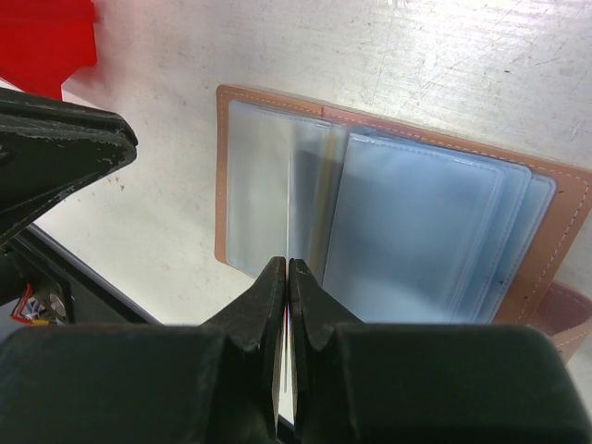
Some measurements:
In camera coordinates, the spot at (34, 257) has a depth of 403 mm.
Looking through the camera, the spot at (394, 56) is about 134 mm away.
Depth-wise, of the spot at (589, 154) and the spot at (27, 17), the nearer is the spot at (589, 154).
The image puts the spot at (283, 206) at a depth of 184 mm.
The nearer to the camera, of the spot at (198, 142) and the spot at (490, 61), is the spot at (490, 61).
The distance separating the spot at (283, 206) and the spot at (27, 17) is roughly 164 mm.
